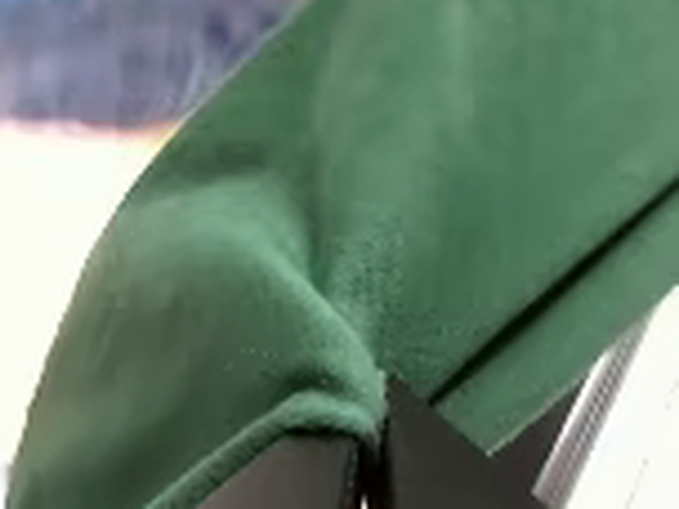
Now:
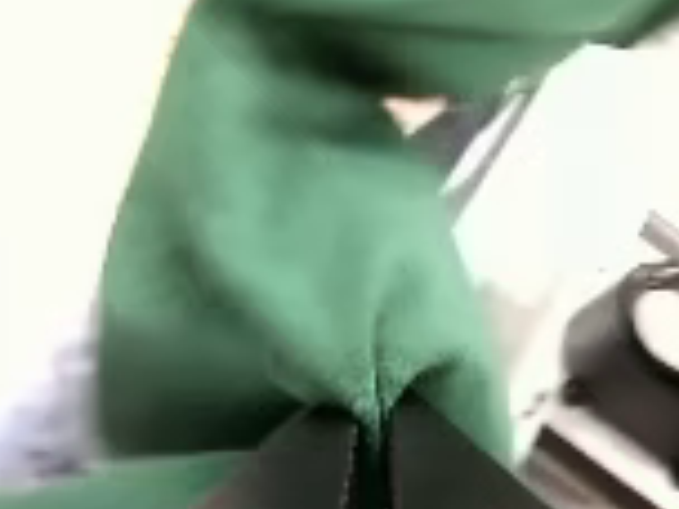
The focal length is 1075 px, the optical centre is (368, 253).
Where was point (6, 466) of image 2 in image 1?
out of view
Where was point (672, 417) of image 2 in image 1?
out of view
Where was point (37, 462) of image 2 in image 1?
out of view
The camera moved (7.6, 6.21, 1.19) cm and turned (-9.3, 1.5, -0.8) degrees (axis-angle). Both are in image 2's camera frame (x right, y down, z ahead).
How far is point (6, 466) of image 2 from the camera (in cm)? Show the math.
In image 1: out of view, so can't triangulate
Depth ~ 58.3 cm
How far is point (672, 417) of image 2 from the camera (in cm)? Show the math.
In image 1: out of view, so can't triangulate
Depth ~ 67.9 cm
